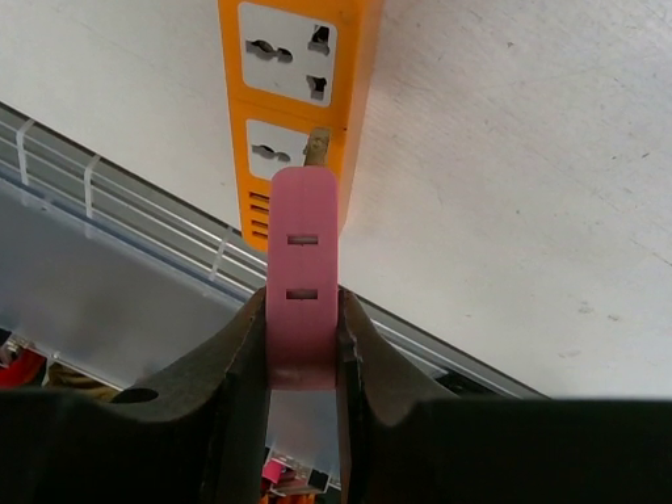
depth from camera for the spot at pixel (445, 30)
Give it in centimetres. 18.2 cm
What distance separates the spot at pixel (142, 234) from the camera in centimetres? 37.8 cm
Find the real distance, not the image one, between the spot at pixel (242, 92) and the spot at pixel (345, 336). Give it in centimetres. 12.2 cm
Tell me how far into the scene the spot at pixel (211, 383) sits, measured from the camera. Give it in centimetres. 8.0 cm
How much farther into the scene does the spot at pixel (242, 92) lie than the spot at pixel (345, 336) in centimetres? 8.6 cm
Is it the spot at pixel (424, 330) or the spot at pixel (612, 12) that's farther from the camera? the spot at pixel (424, 330)
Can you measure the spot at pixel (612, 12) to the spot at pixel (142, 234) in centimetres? 32.3 cm
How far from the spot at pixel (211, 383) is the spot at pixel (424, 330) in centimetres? 29.5 cm
